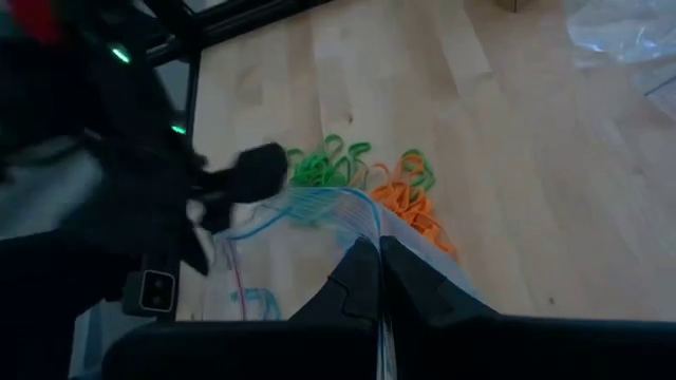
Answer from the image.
[request] distance camera the spot at pixel (503,139)
[inches] Just the number.
[reply] 14.3
[request] The spot at pixel (303,32) — depth (inches)? Just the number.
[reply] 20.9
[request] Of the two, the spot at pixel (246,31) and the spot at pixel (605,314), which one is farther back?
[reply] spot at pixel (246,31)
[request] Tell me how far into the scene the spot at pixel (653,262) sits, measured from the camera. [inches] Just the number.
[reply] 11.1
[request] i need the depth for the spot at pixel (423,214)
[inches] Just the number.
[reply] 13.7
